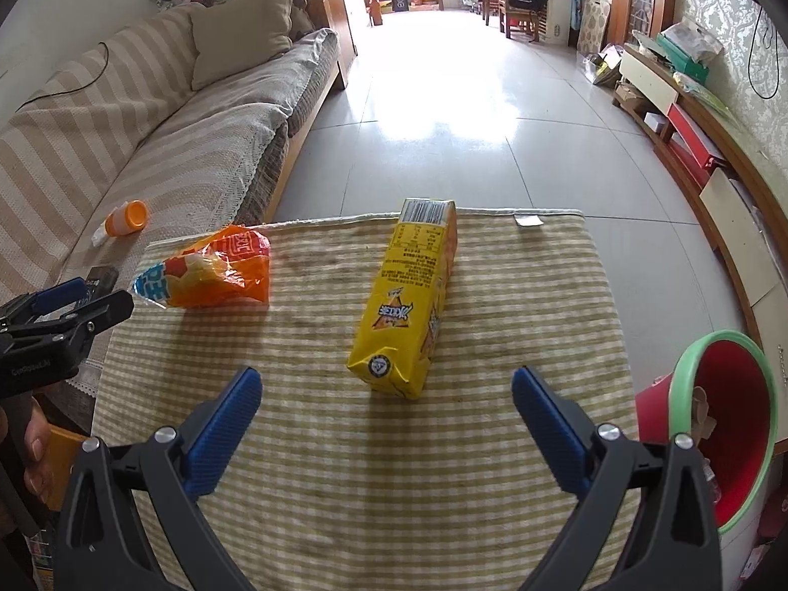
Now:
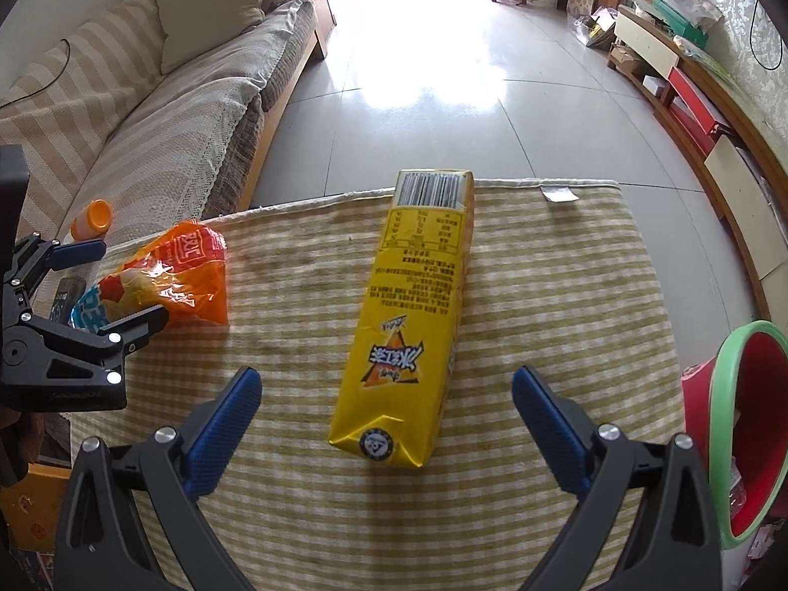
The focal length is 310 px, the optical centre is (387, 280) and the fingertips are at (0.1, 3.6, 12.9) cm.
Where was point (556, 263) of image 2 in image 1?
[520, 271]
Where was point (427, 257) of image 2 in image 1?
[419, 253]
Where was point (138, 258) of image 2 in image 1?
[196, 248]
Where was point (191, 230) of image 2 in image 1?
[242, 231]
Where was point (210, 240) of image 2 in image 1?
[258, 241]
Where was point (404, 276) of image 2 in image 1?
[403, 264]
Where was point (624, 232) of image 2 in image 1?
[580, 249]
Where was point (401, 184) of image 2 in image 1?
[405, 208]
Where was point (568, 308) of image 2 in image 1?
[527, 303]
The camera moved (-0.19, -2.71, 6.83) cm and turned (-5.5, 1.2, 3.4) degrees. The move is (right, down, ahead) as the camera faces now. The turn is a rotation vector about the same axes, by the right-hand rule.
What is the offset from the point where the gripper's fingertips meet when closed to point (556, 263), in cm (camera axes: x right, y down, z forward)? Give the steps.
Same point in image 1: (520, 271)
Lens distortion: too large to triangulate
Estimated depth ≈ 17.5 cm
Right of the camera ≈ 10.6 cm
Down from the camera ≈ -1.1 cm
Offset = (right, down, depth) - fingertips = (10.6, -1.1, 17.5) - (0.1, 3.6, 12.9) = (10.5, -4.7, 4.6) cm
Between the fingers? no
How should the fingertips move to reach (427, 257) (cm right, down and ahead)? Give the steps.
Same point in image 1: (419, 253)
Lens distortion: small
Corrected for the turn = (419, 253) rotated by (5.5, -1.2, -3.4) degrees = (410, 221)
Shift in y = 221 - 257 = -36 px
Pixels from centre = 221 - 280 = -59 px
Depth = (focal length × move down - pixels from centre × move ahead) / shift = (310 × (-2.71) - (-59) × 6.83) / (-36) = (-840.1 - (-402.97)) / (-36) = -437.13 / (-36) = 12.1 cm
Right of the camera = (x - centre x) × depth / focal length = (427 - 387) × 12.1 / 310 = 1.6 cm
Down from the camera = (y - centre y) × depth / focal length = (257 - 280) × 12.1 / 310 = -0.9 cm
Offset = (right, down, depth) - fingertips = (1.6, -0.9, 12.1) - (0.1, 3.6, 12.9) = (1.5, -4.5, -0.8) cm
Between the fingers? no
